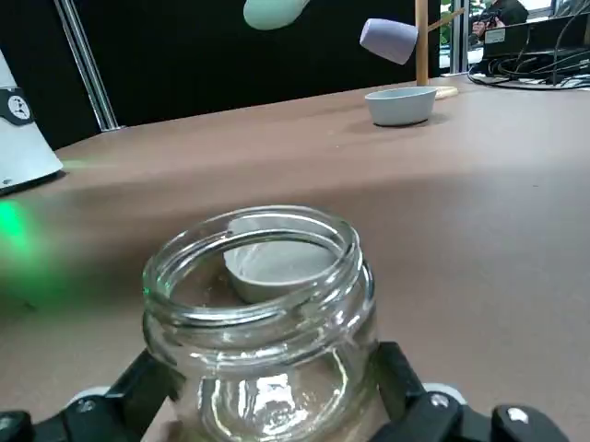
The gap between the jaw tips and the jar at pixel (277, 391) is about 42 mm.
